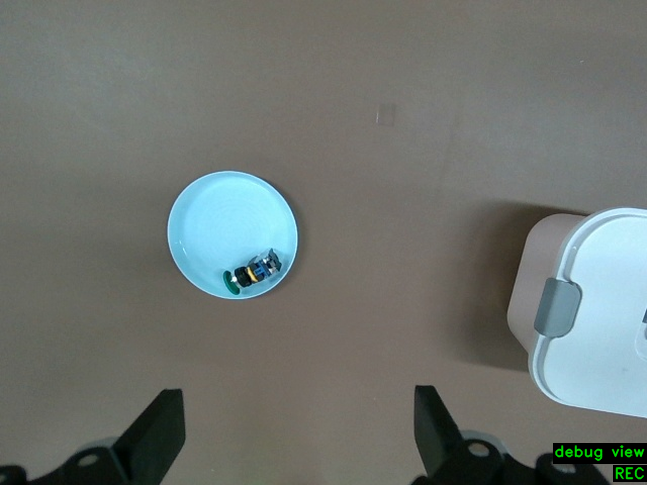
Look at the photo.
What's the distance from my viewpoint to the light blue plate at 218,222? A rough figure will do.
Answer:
566 mm, roughly.
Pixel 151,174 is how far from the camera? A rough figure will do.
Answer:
555 mm.
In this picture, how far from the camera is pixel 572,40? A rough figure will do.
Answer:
It's about 502 mm away.
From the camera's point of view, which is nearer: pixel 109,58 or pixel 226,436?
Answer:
The closer one is pixel 109,58.
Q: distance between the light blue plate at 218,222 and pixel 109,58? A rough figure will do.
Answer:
Looks like 260 mm.
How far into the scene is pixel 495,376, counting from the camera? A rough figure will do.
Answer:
Around 610 mm.
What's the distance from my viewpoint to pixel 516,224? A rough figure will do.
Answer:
It's roughly 558 mm from the lens.
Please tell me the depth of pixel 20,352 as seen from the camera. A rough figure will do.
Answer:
That's 620 mm.
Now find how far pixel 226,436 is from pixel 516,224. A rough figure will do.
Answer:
Approximately 564 mm.
